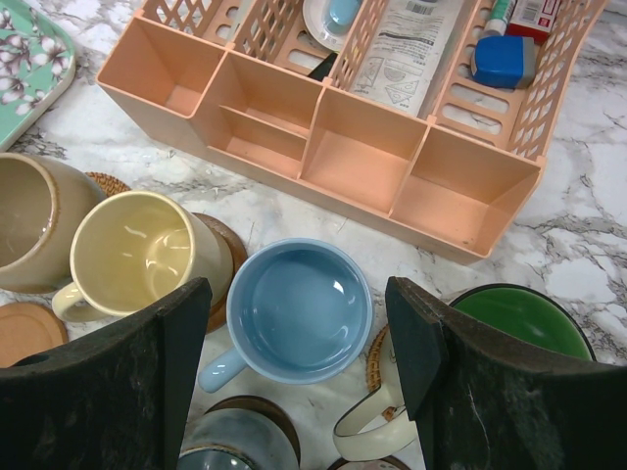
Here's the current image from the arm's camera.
How far away from the viewer does point [407, 216] sit? Use a full sentence.
The z-distance from the camera to point [407, 216] is 0.34 m.
How far away from the viewer does point [188, 327] sit? Use a full sentence.
The z-distance from the camera to point [188, 327] is 0.12 m.
How far away from the viewer does point [40, 303] sit? Use a full sentence.
The z-distance from the camera to point [40, 303] is 0.34 m.
How far away from the viewer does point [336, 372] sit? Use a full sentence.
The z-distance from the camera to point [336, 372] is 0.23 m.
How far away from the viewer does point [481, 435] sit? Use a full sentence.
The z-distance from the camera to point [481, 435] is 0.07 m.
How far away from the viewer does point [306, 227] sit? Use a full sentence.
The z-distance from the camera to point [306, 227] is 0.35 m.
Could you estimate how far point [491, 149] is from the camera? Use a full sentence.
Point [491, 149] sits 0.27 m from the camera.
How far is it from point [188, 327] over to point [491, 149]? Use a full sentence.
The Euclidean distance from point [188, 327] to point [491, 149] measures 0.23 m.
